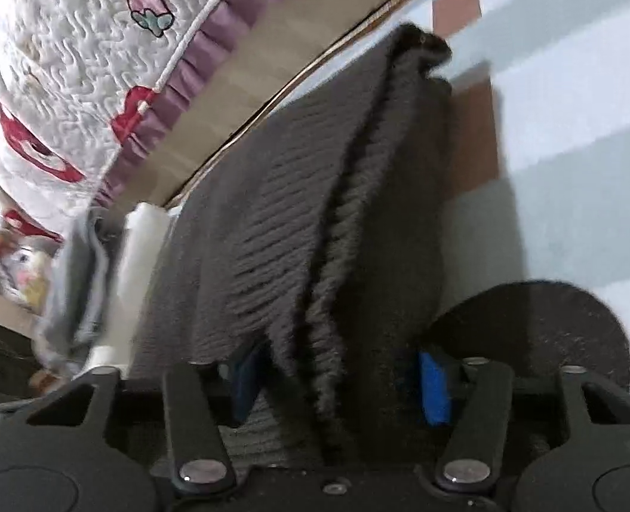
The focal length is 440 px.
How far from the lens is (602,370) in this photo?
12.0 cm

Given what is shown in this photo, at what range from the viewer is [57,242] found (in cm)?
107.3

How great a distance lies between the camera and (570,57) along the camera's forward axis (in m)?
0.175

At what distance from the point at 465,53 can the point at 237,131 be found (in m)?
0.424

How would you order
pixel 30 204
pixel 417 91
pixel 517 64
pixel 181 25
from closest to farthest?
pixel 417 91 → pixel 517 64 → pixel 181 25 → pixel 30 204

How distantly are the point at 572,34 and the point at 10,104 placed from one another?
82.5 cm

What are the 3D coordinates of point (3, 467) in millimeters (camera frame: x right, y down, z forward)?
(-51, 35, 53)

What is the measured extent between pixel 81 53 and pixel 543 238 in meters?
0.596

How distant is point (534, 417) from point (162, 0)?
49.9 cm

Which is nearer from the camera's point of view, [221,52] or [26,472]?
[26,472]

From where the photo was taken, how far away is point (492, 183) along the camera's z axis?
0.192 m

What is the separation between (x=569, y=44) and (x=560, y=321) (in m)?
0.140

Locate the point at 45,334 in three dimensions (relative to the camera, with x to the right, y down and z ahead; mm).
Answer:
(-401, 119, 570)

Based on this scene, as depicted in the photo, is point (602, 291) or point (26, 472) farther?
point (602, 291)

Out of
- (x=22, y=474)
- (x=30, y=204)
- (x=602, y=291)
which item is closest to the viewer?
(x=22, y=474)

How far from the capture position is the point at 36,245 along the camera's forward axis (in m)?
1.015

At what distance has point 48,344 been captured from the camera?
578 mm

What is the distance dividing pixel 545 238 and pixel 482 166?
5.7 centimetres

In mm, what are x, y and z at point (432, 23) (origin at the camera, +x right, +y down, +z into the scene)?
(86, -173, 292)

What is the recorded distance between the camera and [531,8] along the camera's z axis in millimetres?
209

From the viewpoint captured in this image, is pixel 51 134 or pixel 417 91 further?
pixel 51 134

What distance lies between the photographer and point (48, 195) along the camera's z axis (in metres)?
0.930

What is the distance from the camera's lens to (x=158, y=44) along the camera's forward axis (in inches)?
18.68
